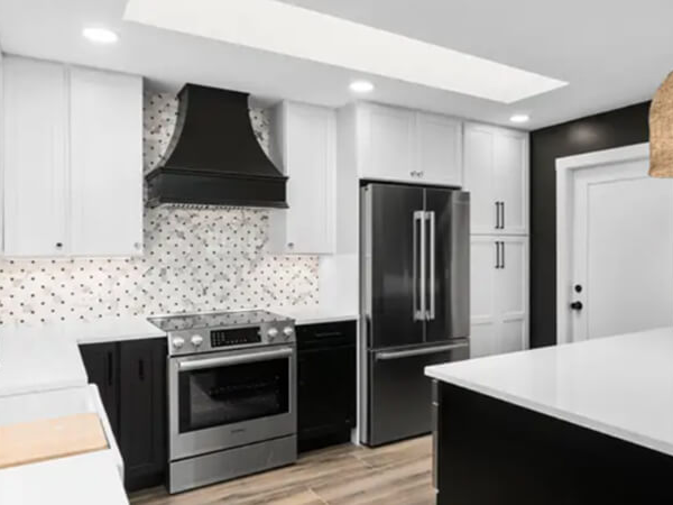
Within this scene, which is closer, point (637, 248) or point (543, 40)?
point (543, 40)

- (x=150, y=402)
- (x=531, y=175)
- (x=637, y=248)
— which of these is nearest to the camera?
(x=150, y=402)

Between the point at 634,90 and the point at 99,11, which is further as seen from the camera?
the point at 634,90

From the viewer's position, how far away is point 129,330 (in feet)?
10.7

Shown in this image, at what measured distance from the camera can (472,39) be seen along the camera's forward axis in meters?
2.65

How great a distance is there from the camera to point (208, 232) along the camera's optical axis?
12.7 ft

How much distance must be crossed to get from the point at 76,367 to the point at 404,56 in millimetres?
2456

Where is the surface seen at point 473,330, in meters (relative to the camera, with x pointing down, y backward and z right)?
(0.59, -4.24, 1.05)

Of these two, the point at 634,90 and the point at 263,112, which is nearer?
the point at 634,90

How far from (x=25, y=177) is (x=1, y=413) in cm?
169

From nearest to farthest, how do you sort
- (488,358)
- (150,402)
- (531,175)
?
1. (488,358)
2. (150,402)
3. (531,175)

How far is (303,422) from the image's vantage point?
3.61 metres

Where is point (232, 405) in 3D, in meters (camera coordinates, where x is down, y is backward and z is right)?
(0.87, -3.35, -0.57)

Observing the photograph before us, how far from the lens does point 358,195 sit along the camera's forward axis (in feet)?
12.4

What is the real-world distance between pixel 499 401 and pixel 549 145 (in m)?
3.06

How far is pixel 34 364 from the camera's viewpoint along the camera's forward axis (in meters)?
2.29

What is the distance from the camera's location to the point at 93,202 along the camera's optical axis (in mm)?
3307

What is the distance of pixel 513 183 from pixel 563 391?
9.87ft

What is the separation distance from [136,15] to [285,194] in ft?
4.44

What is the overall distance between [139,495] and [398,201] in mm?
2265

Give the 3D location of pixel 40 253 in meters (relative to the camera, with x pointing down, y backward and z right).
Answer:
(0.00, -3.21, -1.52)

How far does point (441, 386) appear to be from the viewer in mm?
2155

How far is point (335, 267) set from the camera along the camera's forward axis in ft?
13.2
